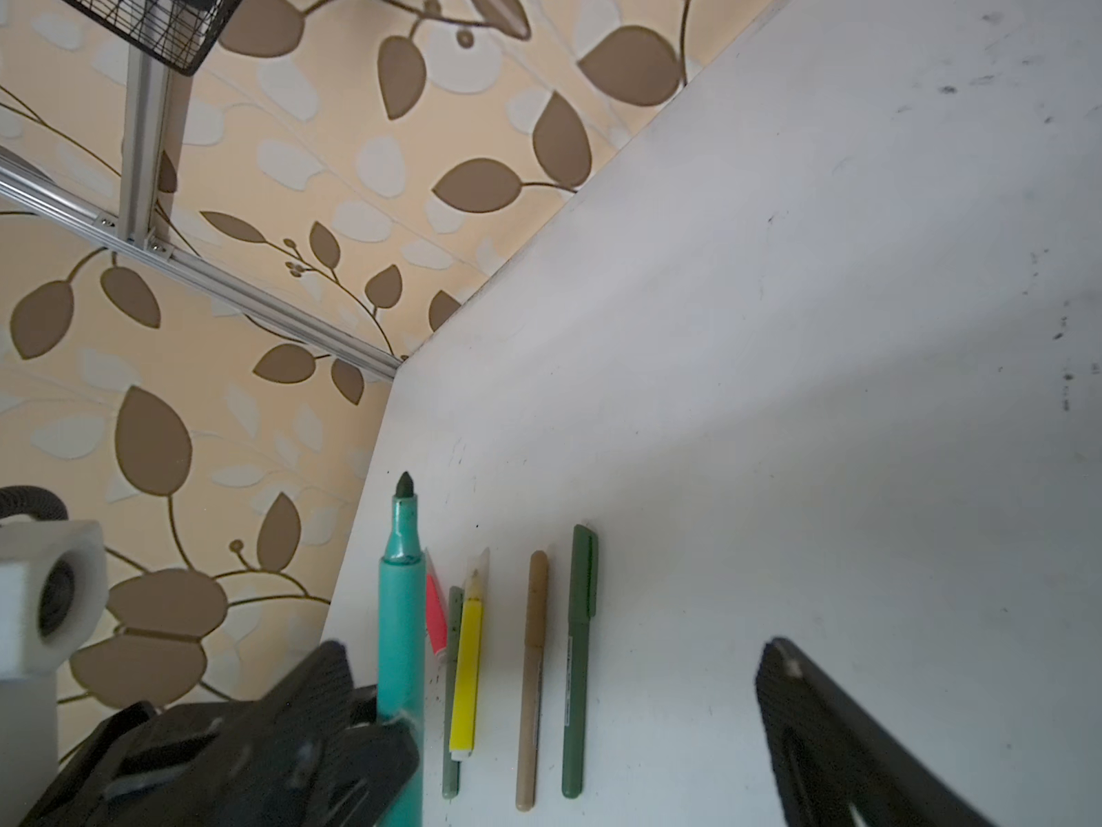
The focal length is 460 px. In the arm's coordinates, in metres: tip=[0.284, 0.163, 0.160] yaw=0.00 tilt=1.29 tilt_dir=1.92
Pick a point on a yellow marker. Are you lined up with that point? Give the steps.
Yellow marker: at (469, 681)
Where the gripper would land, going straight down: (862, 728)
Offset right in the image ≈ -0.257 m
Offset up in the image ≈ 0.043 m
Image right, in the arm's axes = (cos(yaw), sin(yaw)) = (cos(0.00), sin(0.00)) = (1.000, 0.000)
Image up, in the arm's axes = (-sin(yaw), cos(yaw)) = (0.000, 1.000)
Move = offset right * image right + offset up * image up = -0.257 * (1.000, 0.000) + 0.043 * (0.000, 1.000) = (-0.257, 0.043) m
Target = tip + move = (0.284, 0.163) + (-0.257, 0.043) = (0.027, 0.206) m
Distance to move = sqrt((-0.257)^2 + 0.043^2) = 0.261 m
Lined up (within 0.02 m)? 0.261 >= 0.02, so no
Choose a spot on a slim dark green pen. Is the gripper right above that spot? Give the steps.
Slim dark green pen: at (577, 666)
Where the gripper would land, going straight down: (862, 728)
Offset right in the image ≈ -0.142 m
Offset up in the image ≈ 0.037 m
Image right, in the arm's axes = (cos(yaw), sin(yaw)) = (cos(0.00), sin(0.00)) = (1.000, 0.000)
Image up, in the arm's axes = (-sin(yaw), cos(yaw)) = (0.000, 1.000)
Move = offset right * image right + offset up * image up = -0.142 * (1.000, 0.000) + 0.037 * (0.000, 1.000) = (-0.142, 0.037) m
Target = tip + move = (0.284, 0.163) + (-0.142, 0.037) = (0.142, 0.200) m
Distance to move = sqrt((-0.142)^2 + 0.037^2) = 0.147 m
Lined up (within 0.02 m)? 0.147 >= 0.02, so no
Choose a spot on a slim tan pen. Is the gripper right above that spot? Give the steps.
Slim tan pen: at (532, 681)
Where the gripper would land, going straight down: (862, 728)
Offset right in the image ≈ -0.187 m
Offset up in the image ≈ 0.035 m
Image right, in the arm's axes = (cos(yaw), sin(yaw)) = (cos(0.00), sin(0.00)) = (1.000, 0.000)
Image up, in the arm's axes = (-sin(yaw), cos(yaw)) = (0.000, 1.000)
Move = offset right * image right + offset up * image up = -0.187 * (1.000, 0.000) + 0.035 * (0.000, 1.000) = (-0.187, 0.035) m
Target = tip + move = (0.284, 0.163) + (-0.187, 0.035) = (0.097, 0.198) m
Distance to move = sqrt((-0.187)^2 + 0.035^2) = 0.190 m
Lined up (within 0.02 m)? 0.190 >= 0.02, so no
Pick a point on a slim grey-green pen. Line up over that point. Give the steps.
Slim grey-green pen: at (452, 769)
Where the gripper would land, going straight down: (862, 728)
Offset right in the image ≈ -0.273 m
Offset up in the image ≈ -0.007 m
Image right, in the arm's axes = (cos(yaw), sin(yaw)) = (cos(0.00), sin(0.00)) = (1.000, 0.000)
Image up, in the arm's axes = (-sin(yaw), cos(yaw)) = (0.000, 1.000)
Move = offset right * image right + offset up * image up = -0.273 * (1.000, 0.000) + (-0.007) * (0.000, 1.000) = (-0.273, -0.007) m
Target = tip + move = (0.284, 0.163) + (-0.273, -0.007) = (0.011, 0.156) m
Distance to move = sqrt((-0.273)^2 + (-0.007)^2) = 0.273 m
Lined up to begin with (within 0.02 m)? 0.273 >= 0.02, so no
